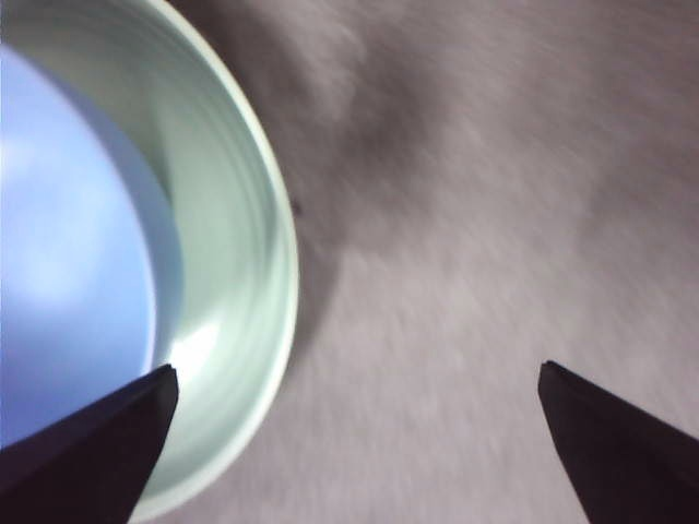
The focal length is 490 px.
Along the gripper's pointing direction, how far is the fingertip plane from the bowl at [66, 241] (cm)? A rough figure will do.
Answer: 7
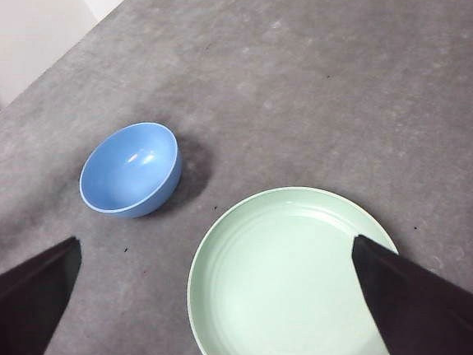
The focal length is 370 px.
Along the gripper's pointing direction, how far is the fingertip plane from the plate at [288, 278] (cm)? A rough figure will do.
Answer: 19
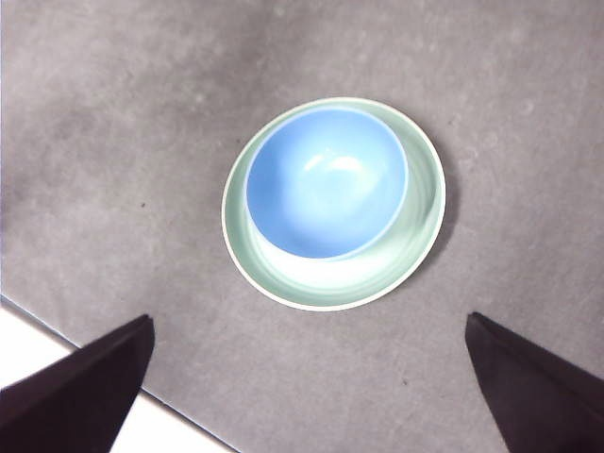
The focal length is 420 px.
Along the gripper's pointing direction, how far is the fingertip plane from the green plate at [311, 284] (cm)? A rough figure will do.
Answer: 23
